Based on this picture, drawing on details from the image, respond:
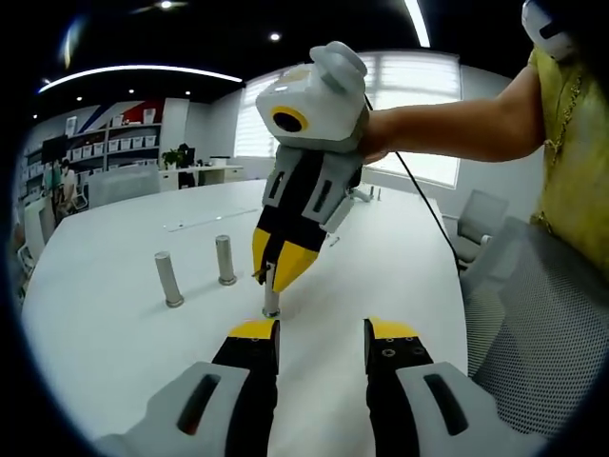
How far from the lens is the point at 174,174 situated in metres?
2.12

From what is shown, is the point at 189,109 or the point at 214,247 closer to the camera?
the point at 214,247

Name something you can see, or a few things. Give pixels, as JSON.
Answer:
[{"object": "curved ceiling light strip", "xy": [134, 68]}]

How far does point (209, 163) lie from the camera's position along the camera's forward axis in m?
3.17

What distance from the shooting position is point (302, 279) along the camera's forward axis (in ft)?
0.92

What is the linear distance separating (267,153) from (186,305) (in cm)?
354.3

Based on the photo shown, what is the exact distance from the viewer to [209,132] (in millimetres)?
4124

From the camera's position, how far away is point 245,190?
89.9cm

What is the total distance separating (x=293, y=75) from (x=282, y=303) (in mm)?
229

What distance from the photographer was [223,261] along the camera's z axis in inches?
9.20

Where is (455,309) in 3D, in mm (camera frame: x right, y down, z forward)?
(198, 112, 226)

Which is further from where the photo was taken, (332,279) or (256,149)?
(256,149)

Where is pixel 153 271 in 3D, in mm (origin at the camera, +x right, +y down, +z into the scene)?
(-252, 60, 227)

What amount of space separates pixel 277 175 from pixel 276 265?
8.0cm

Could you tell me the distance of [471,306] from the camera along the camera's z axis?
24.7cm

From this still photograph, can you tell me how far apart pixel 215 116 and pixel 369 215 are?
200.43 inches

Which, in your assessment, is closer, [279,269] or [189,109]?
[279,269]

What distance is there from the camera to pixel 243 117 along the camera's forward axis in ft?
11.36
